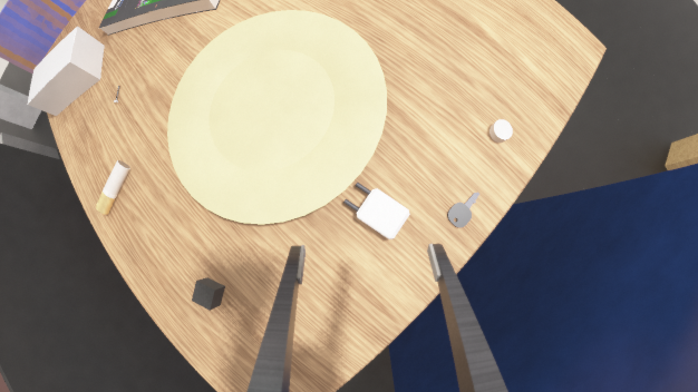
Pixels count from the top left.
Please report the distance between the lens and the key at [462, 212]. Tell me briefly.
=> From the lens, the key at [462, 212] is about 27.3 cm away.
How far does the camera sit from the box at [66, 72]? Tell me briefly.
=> Looking through the camera, the box at [66, 72] is about 27.7 cm away.
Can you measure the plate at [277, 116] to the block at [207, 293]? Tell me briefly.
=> From the plate at [277, 116] to the block at [207, 293] it is 19.3 cm.
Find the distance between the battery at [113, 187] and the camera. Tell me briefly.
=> In camera coordinates, the battery at [113, 187] has a depth of 29.2 cm.
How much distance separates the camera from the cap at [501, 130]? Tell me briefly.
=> Along the camera's viewing axis, the cap at [501, 130] is 27.0 cm out.
